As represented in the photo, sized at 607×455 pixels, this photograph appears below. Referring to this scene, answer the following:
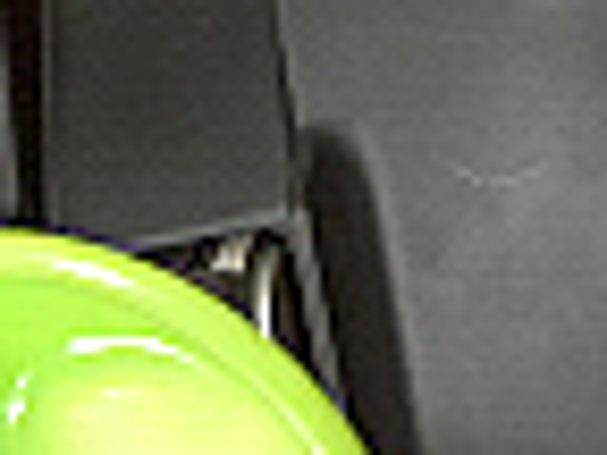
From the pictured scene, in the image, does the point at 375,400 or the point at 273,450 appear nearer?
the point at 273,450

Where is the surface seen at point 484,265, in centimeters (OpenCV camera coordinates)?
(8.9, 1.9, 38.6)

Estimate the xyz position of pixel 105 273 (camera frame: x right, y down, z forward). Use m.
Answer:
(-0.030, 0.007, 0.114)

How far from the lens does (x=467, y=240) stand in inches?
15.35

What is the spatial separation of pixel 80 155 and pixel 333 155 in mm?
194

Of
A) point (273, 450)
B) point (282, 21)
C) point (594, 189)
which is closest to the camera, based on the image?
point (273, 450)

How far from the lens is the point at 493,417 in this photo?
37.1 centimetres

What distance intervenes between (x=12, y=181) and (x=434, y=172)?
0.272 m

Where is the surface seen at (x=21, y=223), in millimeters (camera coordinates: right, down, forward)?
(-186, -3, 492)

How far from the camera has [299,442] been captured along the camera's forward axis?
0.122 meters

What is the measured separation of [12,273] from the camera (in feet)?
0.396

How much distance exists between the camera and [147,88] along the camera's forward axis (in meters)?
0.505

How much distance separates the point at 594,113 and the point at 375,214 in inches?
4.57

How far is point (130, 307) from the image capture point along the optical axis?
0.128 m

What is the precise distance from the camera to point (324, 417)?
0.116 meters

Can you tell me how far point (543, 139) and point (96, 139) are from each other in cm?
28.5

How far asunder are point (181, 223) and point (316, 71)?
0.124 m

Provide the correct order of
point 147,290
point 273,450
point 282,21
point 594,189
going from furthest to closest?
point 282,21
point 594,189
point 273,450
point 147,290

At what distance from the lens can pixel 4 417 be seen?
15.4 centimetres

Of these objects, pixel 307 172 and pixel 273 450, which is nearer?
pixel 273 450

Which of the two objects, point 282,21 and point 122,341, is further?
point 282,21

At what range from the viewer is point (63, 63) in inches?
21.08

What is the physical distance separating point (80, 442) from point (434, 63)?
310 mm
